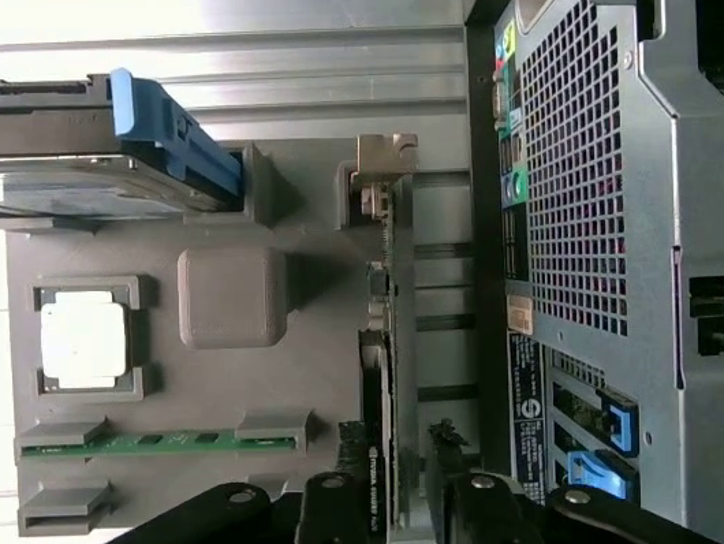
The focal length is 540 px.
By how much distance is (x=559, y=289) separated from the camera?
0.689 ft

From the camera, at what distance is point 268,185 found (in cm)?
28.1

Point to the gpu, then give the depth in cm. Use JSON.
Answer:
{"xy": [380, 392], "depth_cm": 21.8}

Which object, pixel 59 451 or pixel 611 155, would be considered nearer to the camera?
pixel 611 155

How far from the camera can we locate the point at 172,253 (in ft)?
0.954

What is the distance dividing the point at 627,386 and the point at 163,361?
23.0cm

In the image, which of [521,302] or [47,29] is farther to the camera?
[47,29]

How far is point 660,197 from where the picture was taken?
0.136 metres

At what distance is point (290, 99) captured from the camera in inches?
11.68

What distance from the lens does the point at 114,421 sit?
0.292 m

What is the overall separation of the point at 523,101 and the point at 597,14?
0.246 feet

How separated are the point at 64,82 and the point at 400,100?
0.617 ft

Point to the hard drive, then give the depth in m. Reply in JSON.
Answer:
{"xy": [47, 166], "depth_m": 0.148}

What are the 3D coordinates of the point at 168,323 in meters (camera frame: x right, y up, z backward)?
(-0.104, -0.028, -0.292)

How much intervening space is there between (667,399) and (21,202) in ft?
0.768

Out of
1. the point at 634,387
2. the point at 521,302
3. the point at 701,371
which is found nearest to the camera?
the point at 701,371

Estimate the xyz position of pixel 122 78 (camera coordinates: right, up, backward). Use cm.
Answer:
(-5.8, 4.7, -13.2)

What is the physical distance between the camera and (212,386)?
293 mm

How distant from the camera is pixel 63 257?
290 millimetres
